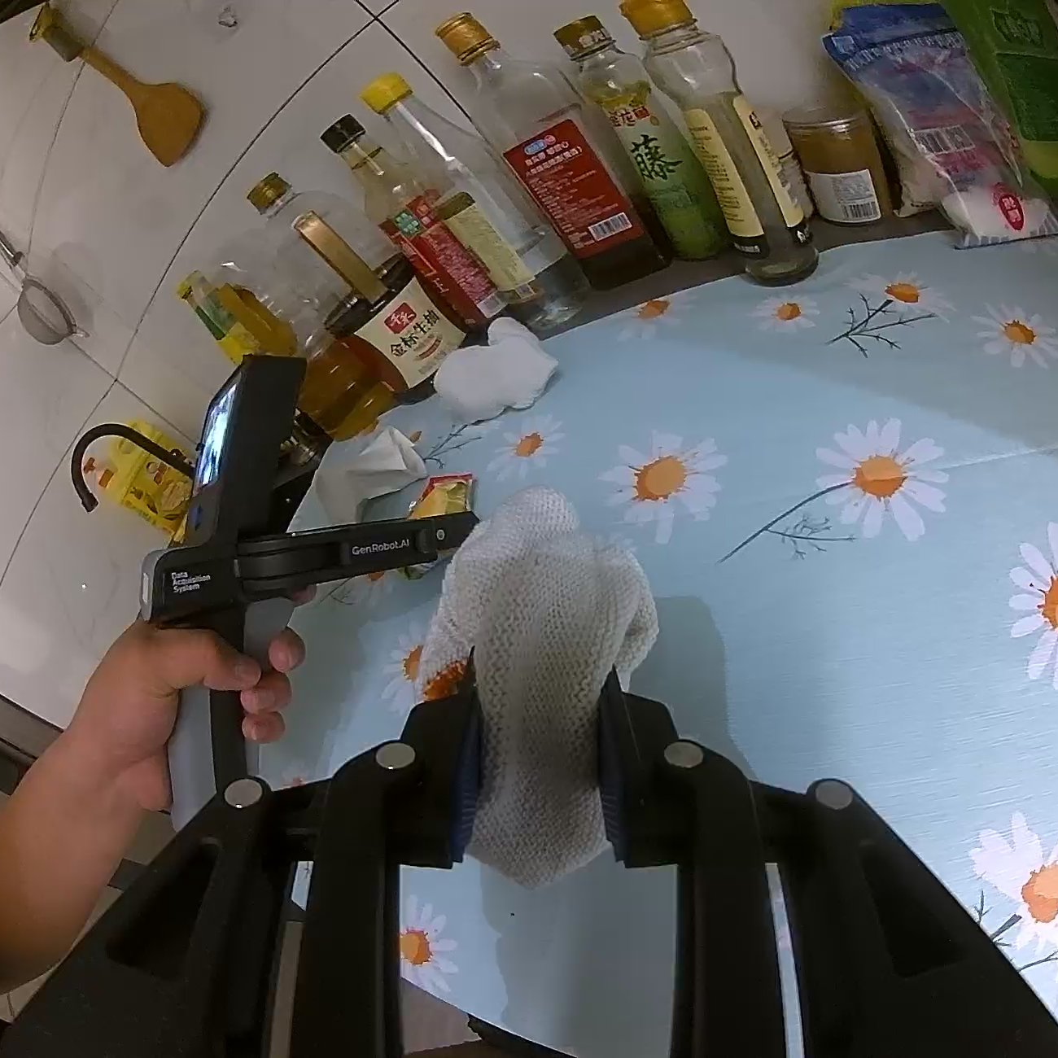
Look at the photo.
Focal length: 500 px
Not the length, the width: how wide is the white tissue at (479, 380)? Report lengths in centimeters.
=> 5.3 centimeters.
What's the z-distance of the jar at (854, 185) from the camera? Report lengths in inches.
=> 8.7 inches.
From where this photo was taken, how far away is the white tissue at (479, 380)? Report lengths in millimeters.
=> 321 millimeters.
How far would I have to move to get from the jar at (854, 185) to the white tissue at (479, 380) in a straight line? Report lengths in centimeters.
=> 30.5 centimeters.
